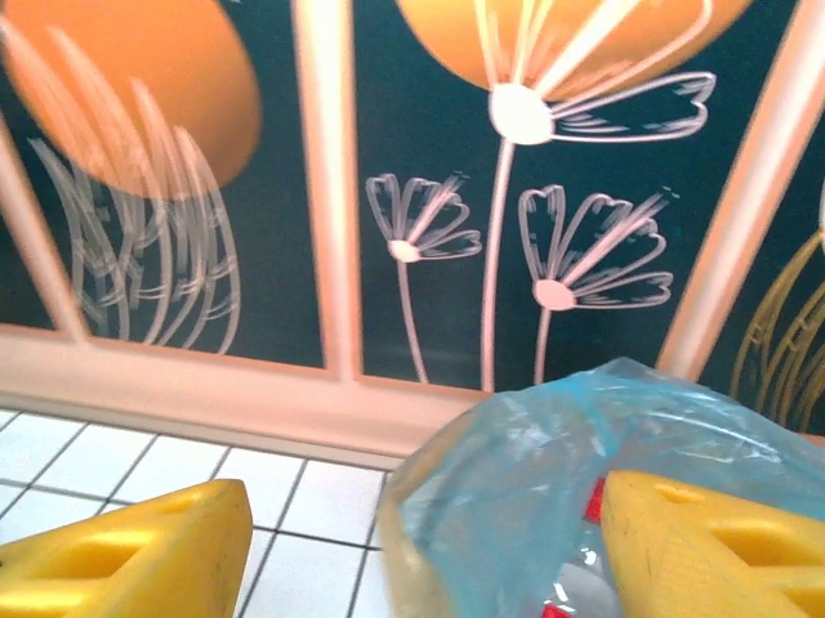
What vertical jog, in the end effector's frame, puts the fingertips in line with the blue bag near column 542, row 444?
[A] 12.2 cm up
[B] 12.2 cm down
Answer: B
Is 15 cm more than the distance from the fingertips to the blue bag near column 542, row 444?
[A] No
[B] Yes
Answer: A
